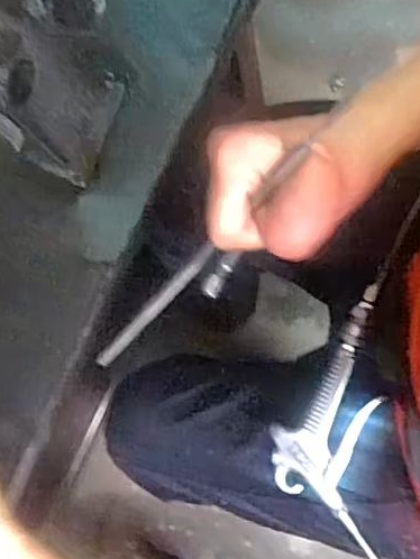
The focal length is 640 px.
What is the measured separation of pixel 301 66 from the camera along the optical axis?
3.639 ft

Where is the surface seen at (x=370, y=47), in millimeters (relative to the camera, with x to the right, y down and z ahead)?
(286, -414, 1142)

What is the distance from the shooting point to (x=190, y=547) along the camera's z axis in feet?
3.16

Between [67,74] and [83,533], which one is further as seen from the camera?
[83,533]

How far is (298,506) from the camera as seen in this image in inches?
21.01

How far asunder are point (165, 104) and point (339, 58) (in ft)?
2.41

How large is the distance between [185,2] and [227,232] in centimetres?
27.0

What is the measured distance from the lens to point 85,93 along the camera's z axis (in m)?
0.47

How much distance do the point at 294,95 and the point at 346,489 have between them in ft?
2.62

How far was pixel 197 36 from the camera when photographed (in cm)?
49.3

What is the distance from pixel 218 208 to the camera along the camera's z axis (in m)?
0.31

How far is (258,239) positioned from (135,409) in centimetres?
34.4

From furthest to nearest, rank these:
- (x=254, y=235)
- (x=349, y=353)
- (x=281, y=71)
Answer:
(x=281, y=71) → (x=349, y=353) → (x=254, y=235)

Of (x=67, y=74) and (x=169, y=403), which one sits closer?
(x=67, y=74)

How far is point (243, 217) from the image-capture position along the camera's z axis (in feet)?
1.00

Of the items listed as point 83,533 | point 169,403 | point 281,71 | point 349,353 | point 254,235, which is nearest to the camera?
point 254,235

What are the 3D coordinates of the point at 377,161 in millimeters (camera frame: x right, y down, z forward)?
(84, -59, 318)

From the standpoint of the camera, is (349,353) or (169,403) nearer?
(349,353)

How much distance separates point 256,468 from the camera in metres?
0.55

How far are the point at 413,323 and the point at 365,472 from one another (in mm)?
136

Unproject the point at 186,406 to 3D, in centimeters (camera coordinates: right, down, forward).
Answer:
(-2.1, 11.7, 58.2)

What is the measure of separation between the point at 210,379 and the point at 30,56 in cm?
30.9

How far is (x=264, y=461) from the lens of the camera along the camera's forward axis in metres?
0.54
